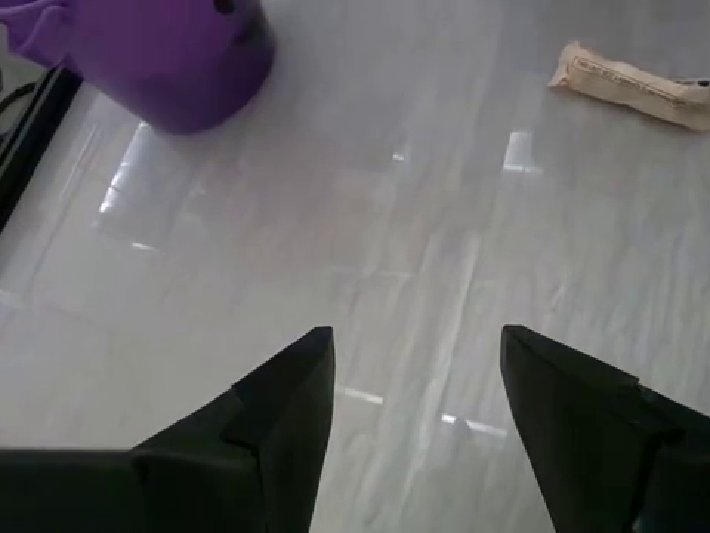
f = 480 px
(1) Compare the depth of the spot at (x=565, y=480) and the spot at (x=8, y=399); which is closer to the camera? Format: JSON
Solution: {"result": "spot at (x=565, y=480)"}
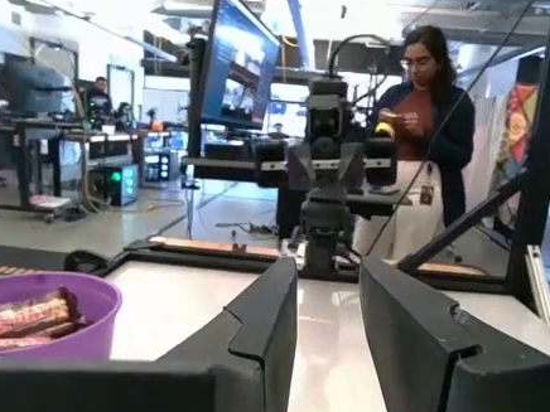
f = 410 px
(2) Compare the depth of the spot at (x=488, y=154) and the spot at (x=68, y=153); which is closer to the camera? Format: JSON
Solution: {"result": "spot at (x=488, y=154)"}
